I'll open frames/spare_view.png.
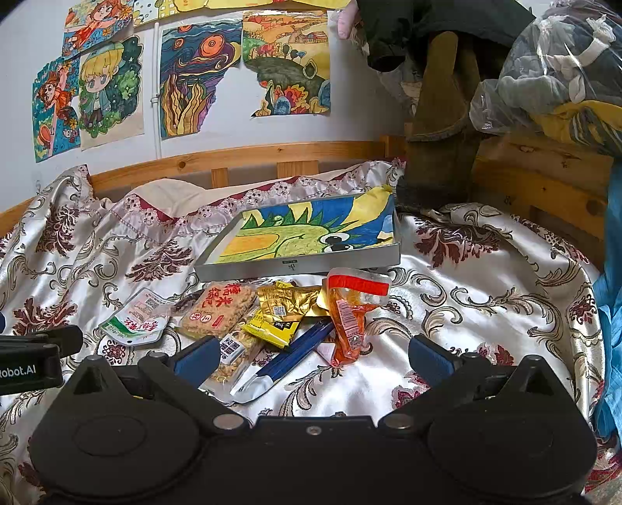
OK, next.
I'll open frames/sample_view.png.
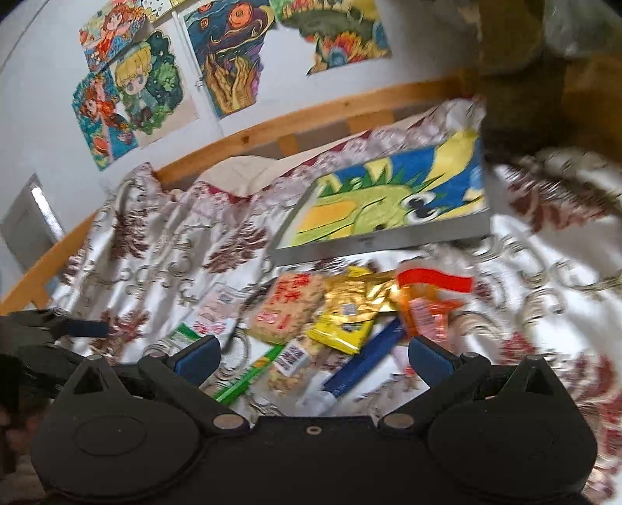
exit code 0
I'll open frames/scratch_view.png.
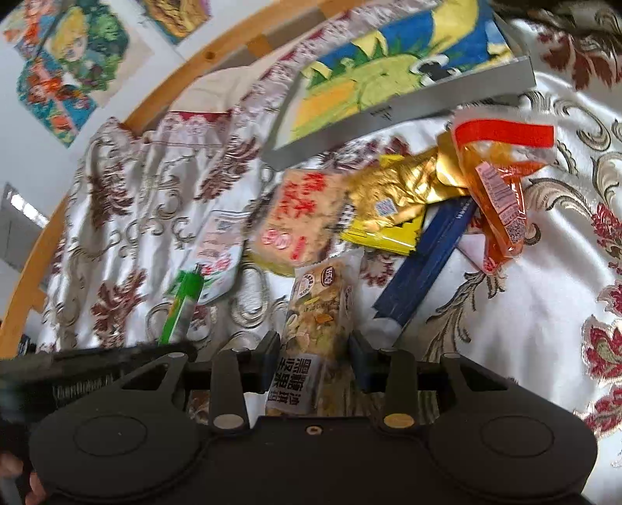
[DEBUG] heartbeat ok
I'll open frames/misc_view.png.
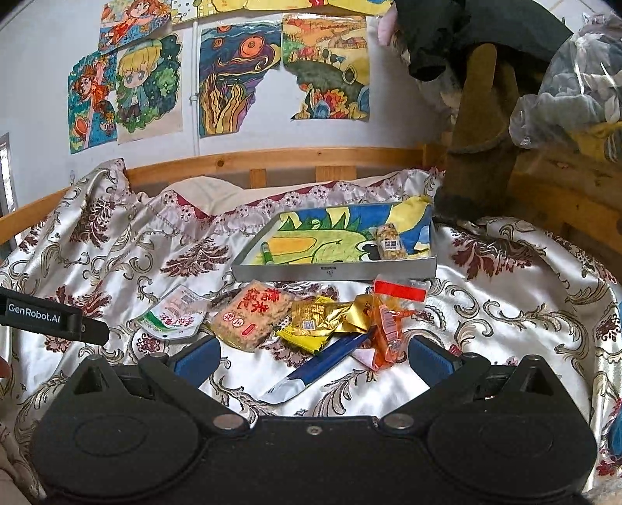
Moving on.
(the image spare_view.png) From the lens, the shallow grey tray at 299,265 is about 0.45 metres away.
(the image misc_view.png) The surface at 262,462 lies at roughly 0.04 metres from the camera.
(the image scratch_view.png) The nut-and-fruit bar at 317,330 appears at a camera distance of 0.13 metres.
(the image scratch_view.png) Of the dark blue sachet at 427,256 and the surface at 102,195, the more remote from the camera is the surface at 102,195.
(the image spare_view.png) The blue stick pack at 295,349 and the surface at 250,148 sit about 0.64 metres from each other.
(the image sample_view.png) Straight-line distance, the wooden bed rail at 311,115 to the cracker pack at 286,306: 0.55 metres.
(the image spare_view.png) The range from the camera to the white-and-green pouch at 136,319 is 0.35 metres.
